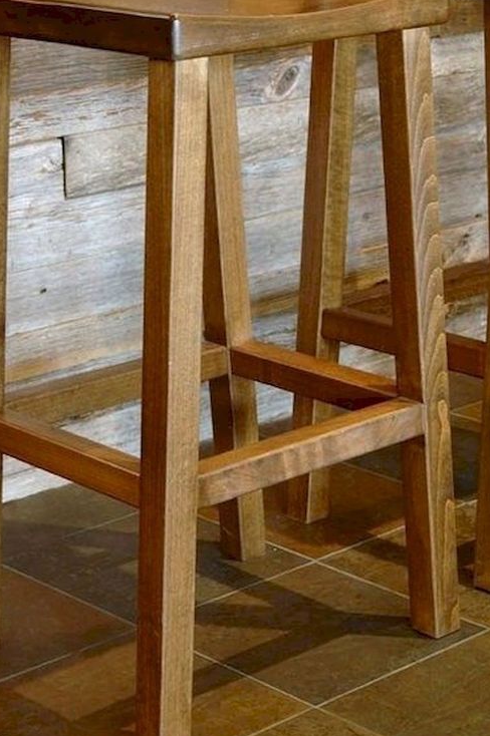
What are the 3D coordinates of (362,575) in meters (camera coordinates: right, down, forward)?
(0.17, 0.29, 3.77)

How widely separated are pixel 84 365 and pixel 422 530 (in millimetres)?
939

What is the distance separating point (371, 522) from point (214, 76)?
0.84 m

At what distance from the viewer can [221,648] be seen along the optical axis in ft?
11.2

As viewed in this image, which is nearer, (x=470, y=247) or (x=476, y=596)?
(x=476, y=596)

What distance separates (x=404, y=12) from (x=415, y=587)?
795mm

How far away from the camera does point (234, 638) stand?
11.4 ft

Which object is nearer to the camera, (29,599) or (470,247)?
(29,599)

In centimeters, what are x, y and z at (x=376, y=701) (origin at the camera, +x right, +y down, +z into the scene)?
(16, 40, 321)

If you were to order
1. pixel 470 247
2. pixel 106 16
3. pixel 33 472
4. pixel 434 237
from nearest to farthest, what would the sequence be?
pixel 106 16, pixel 434 237, pixel 33 472, pixel 470 247

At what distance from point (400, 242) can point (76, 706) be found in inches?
26.8

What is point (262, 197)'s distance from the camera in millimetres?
4451

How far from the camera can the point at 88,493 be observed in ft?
13.9

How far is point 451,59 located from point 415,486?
1540 millimetres

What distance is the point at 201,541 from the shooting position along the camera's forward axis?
394 centimetres

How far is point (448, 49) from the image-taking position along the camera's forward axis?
474 cm

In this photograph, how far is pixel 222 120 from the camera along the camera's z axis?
3557 millimetres

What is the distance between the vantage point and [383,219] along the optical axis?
478 centimetres

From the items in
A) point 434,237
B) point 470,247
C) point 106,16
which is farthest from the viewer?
point 470,247

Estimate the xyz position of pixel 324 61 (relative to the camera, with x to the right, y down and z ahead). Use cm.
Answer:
(11, -43, 377)

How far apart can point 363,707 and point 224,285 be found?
701mm

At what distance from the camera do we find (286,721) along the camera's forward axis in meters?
3.14
